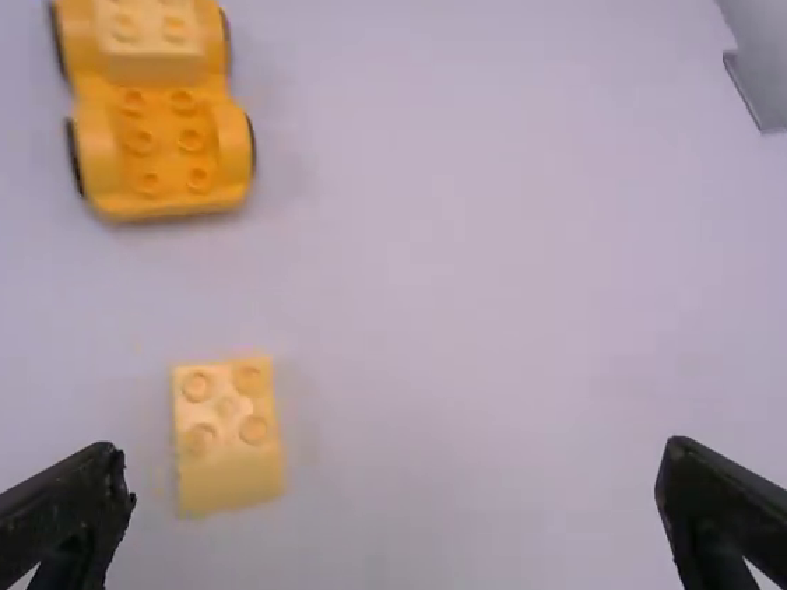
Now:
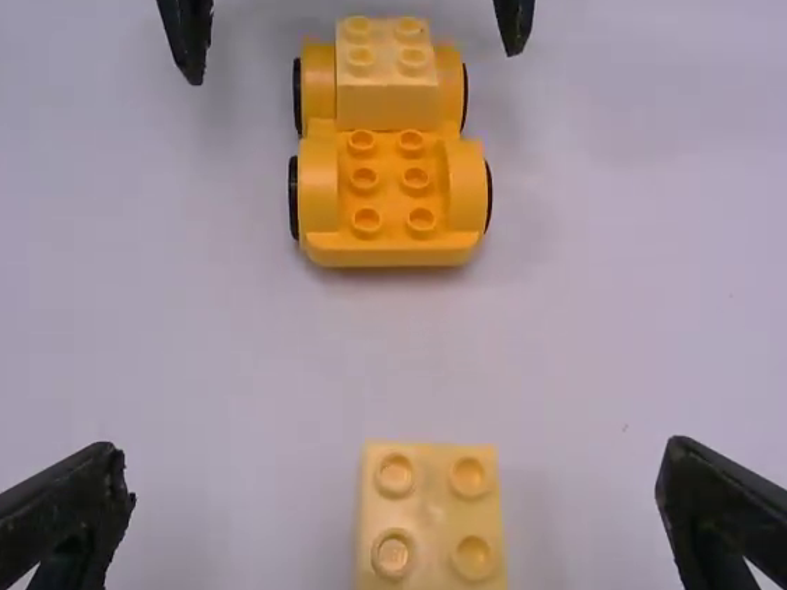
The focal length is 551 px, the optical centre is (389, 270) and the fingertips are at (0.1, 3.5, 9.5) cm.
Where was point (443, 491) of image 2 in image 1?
[232, 391]
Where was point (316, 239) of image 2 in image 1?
[105, 202]
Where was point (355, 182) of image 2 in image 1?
[133, 145]
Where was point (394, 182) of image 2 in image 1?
[170, 144]
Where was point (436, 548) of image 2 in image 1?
[230, 429]
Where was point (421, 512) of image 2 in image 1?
[217, 407]
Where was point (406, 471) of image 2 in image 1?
[204, 382]
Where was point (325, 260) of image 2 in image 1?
[114, 218]
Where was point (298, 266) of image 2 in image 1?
[87, 218]
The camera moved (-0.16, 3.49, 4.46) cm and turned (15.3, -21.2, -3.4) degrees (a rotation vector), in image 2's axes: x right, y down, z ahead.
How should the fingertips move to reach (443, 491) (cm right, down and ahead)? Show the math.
Match in image 1: (232, 391)
Lens distortion: small
With the camera's turn undone = (232, 391) rotated by (-15.3, 21.2, 3.4) degrees = (424, 548)
Shift in y = 548 − 491 = 57 px
Pixels from centre = 548 − 270 = 278 px
Depth = (focal length × move down − pixels from centre × move ahead) / shift = (551 × 3.49 − 278 × 4.46) / 57 = (1922.99 − 1239.88) / 57 = 683.11 / 57 = 12.0 cm
Right of the camera = (x − centre x) × depth / focal length = (443 − 389) × 12.0 / 551 = 1.2 cm
Down from the camera = (y − centre y) × depth / focal length = (491 − 270) × 12.0 / 551 = 4.8 cm
From the fingertips = (right, down, depth) − fingertips = (1.2, 4.8, 12.0) − (0.1, 3.5, 9.5) = (1.1, 1.3, 2.5) cm
Between the fingers? no
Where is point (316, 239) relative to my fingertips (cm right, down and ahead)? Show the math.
Match in image 1: (105, 202)
Lens distortion: small
With the camera's turn undone = (105, 202) rotated by (-15.3, 21.2, 3.4) degrees = (331, 342)
Shift in y = 342 − 239 = 103 px
Pixels from centre = 342 − 270 = 72 px
Depth = (focal length × move down − pixels from centre × move ahead) / shift = (551 × 3.49 − 72 × 4.46) / 103 = (1922.99 − 321.12) / 103 = 1601.87 / 103 = 15.6 cm
Right of the camera = (x − centre x) × depth / focal length = (316 − 389) × 15.6 / 551 = -2.1 cm
Down from the camera = (y − centre y) × depth / focal length = (239 − 270) × 15.6 / 551 = -0.9 cm
From the fingertips = (right, down, depth) − fingertips = (-2.1, -0.9, 15.6) − (0.1, 3.5, 9.5) = (-2.2, -4.4, 6.1) cm
Between the fingers? no
